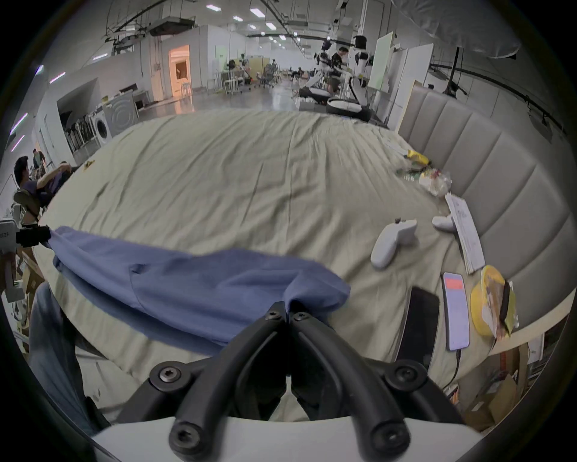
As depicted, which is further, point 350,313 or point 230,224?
point 230,224

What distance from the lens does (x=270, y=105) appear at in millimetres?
2899

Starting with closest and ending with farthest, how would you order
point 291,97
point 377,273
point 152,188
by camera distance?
1. point 377,273
2. point 152,188
3. point 291,97

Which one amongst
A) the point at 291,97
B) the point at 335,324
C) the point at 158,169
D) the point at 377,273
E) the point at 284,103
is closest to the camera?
the point at 335,324

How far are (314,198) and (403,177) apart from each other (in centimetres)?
34.0

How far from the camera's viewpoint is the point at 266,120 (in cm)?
64.5

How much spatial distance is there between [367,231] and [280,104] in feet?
12.22

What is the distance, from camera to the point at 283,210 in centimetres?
31.5

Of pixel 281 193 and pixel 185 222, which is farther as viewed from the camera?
pixel 281 193

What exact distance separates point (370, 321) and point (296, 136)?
57.1cm

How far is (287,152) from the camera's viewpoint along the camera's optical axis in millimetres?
453

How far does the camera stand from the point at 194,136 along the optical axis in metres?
0.52

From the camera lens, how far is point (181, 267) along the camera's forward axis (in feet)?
0.68

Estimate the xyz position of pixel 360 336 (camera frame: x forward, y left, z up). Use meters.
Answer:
(0.187, -0.095, -0.140)

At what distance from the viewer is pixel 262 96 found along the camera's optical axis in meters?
3.49

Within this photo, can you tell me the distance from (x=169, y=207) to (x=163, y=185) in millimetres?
97

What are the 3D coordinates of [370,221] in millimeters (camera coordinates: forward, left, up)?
(318, -165, 21)

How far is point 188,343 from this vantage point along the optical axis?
0.514 ft

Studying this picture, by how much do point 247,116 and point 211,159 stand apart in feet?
1.43

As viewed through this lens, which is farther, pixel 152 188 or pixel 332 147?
pixel 332 147

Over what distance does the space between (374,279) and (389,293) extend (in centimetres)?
3.5

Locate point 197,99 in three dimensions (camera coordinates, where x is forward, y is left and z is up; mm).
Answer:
(3667, 2765, 4020)

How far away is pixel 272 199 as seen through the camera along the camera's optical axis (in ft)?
1.08
